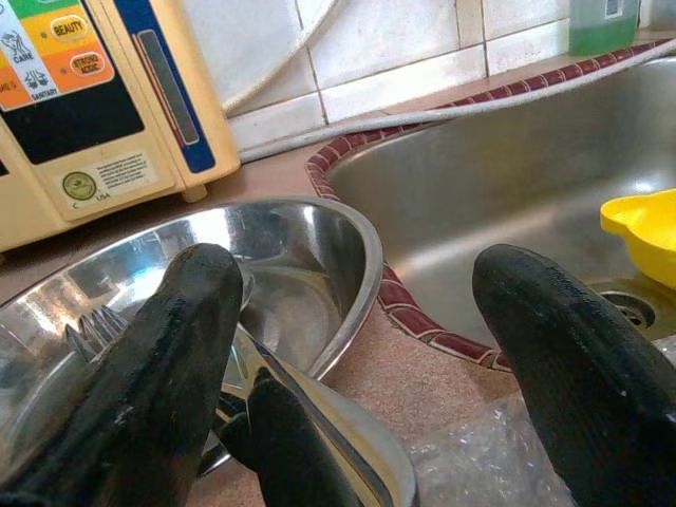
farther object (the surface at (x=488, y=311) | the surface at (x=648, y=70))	the surface at (x=648, y=70)
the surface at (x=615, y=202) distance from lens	370mm
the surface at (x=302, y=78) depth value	426mm
